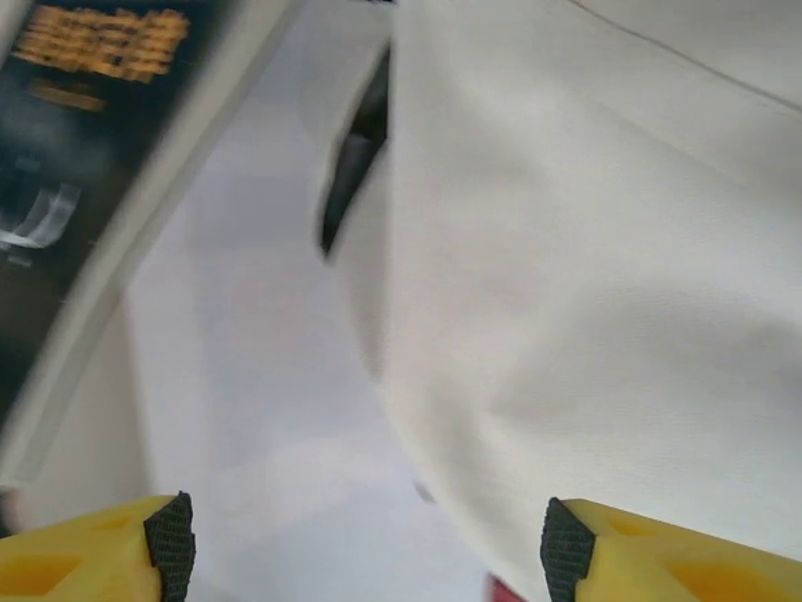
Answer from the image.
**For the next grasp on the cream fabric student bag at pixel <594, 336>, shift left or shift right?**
Easy: right.

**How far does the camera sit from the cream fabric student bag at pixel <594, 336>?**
The cream fabric student bag at pixel <594, 336> sits about 0.175 meters away.

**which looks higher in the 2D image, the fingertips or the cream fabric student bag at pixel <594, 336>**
In the 2D image, the cream fabric student bag at pixel <594, 336> appears higher than the fingertips.

